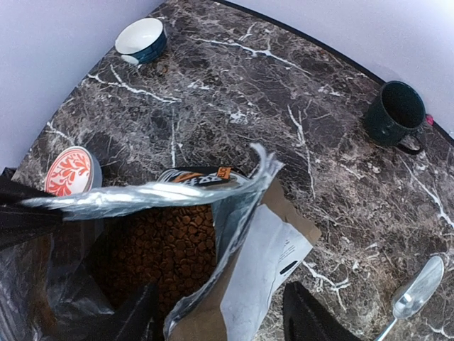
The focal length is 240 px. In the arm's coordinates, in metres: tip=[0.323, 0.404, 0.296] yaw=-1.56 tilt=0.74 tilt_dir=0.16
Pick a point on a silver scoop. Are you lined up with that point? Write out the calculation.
Silver scoop: at (412, 295)
Going straight down, the gripper lands at: (246, 255)
Gap right in the picture: about 0.265 m
Gap up in the picture: about -0.087 m
Picture right, in the arm's axes = (cos(yaw), sin(yaw)) = (cos(-1.56), sin(-1.56)) = (0.011, -1.000)
Picture up, in the arm's axes = (-sin(yaw), cos(yaw)) = (1.000, 0.011)
Move = gap right * picture right + gap up * picture up = 0.265 * (0.011, -1.000) + (-0.087) * (1.000, 0.011) = (-0.084, -0.266) m
Target = tip + move = (0.323, 0.404) + (-0.084, -0.266) = (0.239, 0.138) m
Length of the move = sqrt((-0.084)^2 + (-0.266)^2) = 0.279 m
Lined up (within 0.02 m)? 0.279 >= 0.02, so no
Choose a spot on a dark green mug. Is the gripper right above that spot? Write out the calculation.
Dark green mug: at (391, 127)
Going straight down, the gripper lands at: (246, 255)
Gap right in the picture: about 0.236 m
Gap up in the picture: about 0.172 m
Picture right, in the arm's axes = (cos(yaw), sin(yaw)) = (cos(-1.56), sin(-1.56)) = (0.011, -1.000)
Picture up, in the arm's axes = (-sin(yaw), cos(yaw)) = (1.000, 0.011)
Move = gap right * picture right + gap up * picture up = 0.236 * (0.011, -1.000) + 0.172 * (1.000, 0.011) = (0.175, -0.234) m
Target = tip + move = (0.323, 0.404) + (0.175, -0.234) = (0.498, 0.170) m
Length of the move = sqrt(0.175^2 + (-0.234)^2) = 0.292 m
Lined up (within 0.02 m)? 0.292 >= 0.02, so no
